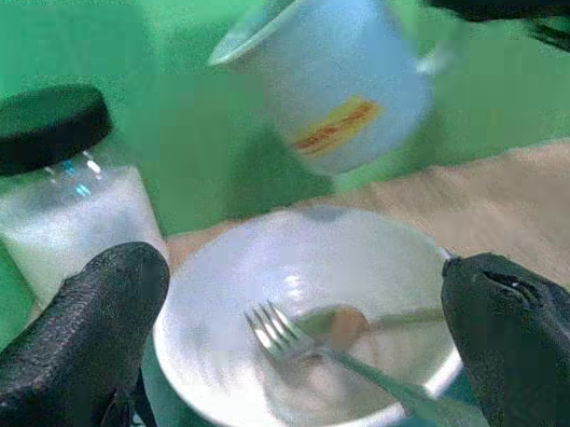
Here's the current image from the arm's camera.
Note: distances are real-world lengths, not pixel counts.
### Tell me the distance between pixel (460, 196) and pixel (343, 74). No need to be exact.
In the real scene, pixel (460, 196) and pixel (343, 74) are separated by 0.26 m, point to point.

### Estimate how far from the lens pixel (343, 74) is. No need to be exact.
Pixel (343, 74) lies at roughly 0.20 m from the camera.

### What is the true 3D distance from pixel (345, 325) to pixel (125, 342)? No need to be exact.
Pixel (345, 325) and pixel (125, 342) sit about 0.20 m from each other.

